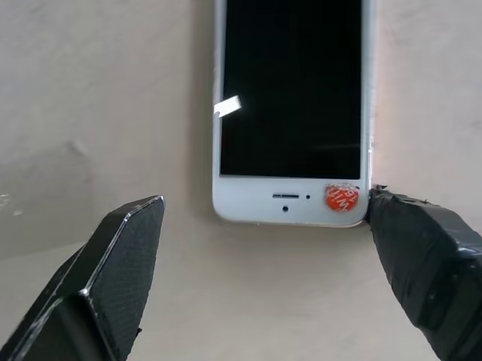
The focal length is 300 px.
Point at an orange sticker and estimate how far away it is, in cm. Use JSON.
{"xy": [342, 195], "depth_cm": 10.3}
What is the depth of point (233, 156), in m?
0.113
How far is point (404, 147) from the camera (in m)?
0.098
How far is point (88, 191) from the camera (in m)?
0.134
